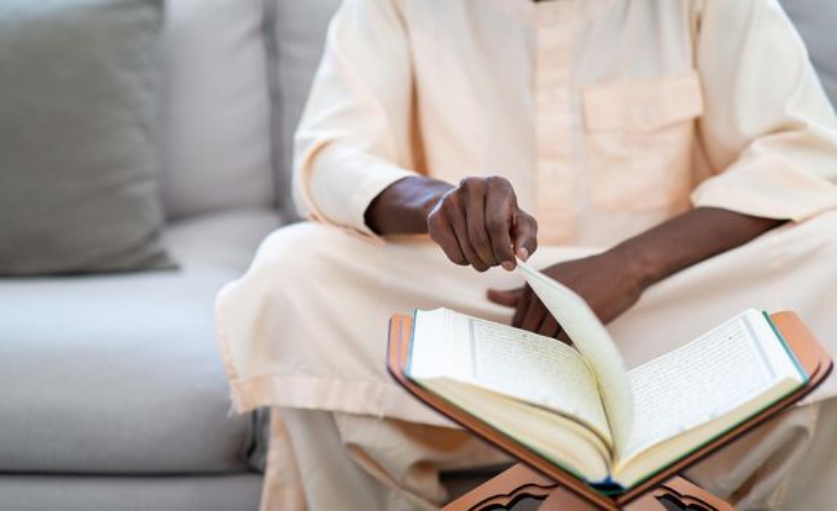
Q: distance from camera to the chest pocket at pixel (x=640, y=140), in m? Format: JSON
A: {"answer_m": 1.61}
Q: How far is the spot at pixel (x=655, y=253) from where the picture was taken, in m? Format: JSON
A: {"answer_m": 1.45}
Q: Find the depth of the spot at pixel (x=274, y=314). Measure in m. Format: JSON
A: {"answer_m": 1.44}
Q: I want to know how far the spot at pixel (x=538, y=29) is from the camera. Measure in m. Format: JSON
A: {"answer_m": 1.61}
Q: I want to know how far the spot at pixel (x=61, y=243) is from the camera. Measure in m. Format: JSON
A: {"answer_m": 1.81}
